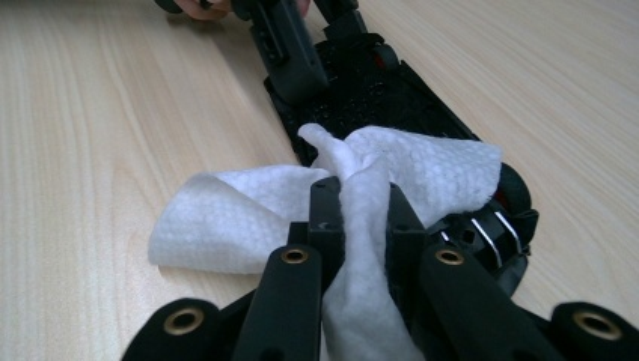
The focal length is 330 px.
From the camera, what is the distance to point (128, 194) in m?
0.148

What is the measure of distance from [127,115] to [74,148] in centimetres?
3.1

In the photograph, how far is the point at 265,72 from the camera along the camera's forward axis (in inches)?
8.29

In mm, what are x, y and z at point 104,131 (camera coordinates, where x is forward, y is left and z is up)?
(168, 111, 26)

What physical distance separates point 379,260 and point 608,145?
0.211 m

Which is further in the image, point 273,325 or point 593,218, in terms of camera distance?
point 593,218

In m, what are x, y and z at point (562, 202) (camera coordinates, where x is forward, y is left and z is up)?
(0.170, -0.128, -0.011)

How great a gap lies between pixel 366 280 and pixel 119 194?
0.415 ft

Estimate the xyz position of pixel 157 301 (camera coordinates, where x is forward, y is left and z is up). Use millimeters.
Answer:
(122, 60, -45)

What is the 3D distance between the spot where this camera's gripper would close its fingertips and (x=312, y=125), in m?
0.033

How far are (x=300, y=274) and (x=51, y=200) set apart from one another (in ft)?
0.454

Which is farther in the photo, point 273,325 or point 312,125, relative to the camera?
point 312,125

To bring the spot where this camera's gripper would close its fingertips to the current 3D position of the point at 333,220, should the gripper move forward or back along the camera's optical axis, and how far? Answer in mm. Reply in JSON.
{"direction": "back", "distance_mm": 35}

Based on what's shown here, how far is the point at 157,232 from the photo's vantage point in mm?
101

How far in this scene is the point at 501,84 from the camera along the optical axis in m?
0.229

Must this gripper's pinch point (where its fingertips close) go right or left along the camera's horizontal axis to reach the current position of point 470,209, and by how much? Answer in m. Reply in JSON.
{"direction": "right", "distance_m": 0.036}

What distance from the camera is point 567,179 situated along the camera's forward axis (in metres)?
0.180

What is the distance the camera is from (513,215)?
0.325 feet

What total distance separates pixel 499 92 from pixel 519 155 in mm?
59

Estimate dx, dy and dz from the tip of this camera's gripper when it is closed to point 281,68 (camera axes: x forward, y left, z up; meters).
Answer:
(0.036, 0.026, 0.060)

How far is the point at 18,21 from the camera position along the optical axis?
0.711ft

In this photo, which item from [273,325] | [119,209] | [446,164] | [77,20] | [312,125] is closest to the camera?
[273,325]

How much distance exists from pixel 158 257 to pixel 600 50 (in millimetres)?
363

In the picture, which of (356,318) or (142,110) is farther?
(142,110)

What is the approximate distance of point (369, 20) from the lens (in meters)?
0.266

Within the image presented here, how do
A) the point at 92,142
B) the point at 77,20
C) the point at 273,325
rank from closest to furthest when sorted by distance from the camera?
the point at 273,325 → the point at 92,142 → the point at 77,20

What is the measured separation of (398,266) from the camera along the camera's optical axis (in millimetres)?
76
